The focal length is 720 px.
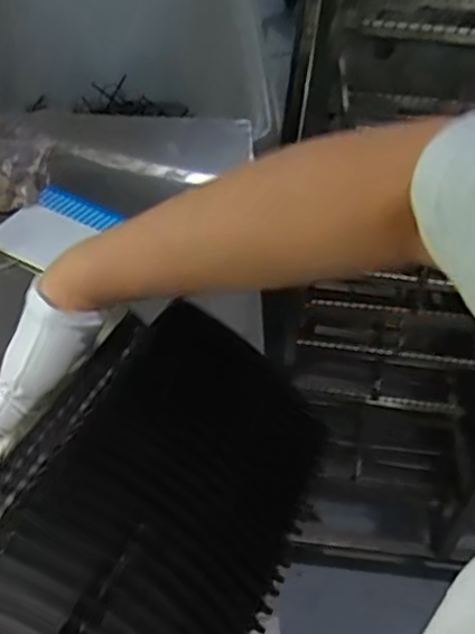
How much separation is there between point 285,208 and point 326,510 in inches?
47.28

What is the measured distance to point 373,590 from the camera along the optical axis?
144.5 centimetres

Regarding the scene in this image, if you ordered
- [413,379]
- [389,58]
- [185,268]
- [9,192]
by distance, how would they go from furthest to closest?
[413,379] > [389,58] > [9,192] > [185,268]

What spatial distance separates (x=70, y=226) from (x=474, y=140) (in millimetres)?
597

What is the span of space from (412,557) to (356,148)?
1.157m

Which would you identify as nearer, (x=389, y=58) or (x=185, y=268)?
(x=185, y=268)

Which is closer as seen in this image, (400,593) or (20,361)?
(20,361)

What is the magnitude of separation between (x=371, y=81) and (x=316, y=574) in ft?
3.036

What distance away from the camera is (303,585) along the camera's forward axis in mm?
1438

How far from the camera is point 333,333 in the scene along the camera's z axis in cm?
128.4

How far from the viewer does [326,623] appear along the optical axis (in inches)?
56.56

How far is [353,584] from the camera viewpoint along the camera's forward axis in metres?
1.443

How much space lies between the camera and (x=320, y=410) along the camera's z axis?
4.060 ft

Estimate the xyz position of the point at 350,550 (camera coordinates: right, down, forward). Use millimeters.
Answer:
(220, 460, 1394)

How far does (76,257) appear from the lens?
44.1 cm

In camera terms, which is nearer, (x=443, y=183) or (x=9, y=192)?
(x=443, y=183)

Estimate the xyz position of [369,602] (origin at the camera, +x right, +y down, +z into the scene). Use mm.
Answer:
(269, 585, 1446)

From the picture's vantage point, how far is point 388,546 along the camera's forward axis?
137.8cm

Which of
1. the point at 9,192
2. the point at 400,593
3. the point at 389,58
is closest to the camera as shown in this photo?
the point at 9,192

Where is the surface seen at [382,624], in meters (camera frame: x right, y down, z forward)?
(0.297, 0.632, 1.445)

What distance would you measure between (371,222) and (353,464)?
3.073 ft

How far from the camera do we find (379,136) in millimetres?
410

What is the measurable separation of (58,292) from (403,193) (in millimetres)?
213
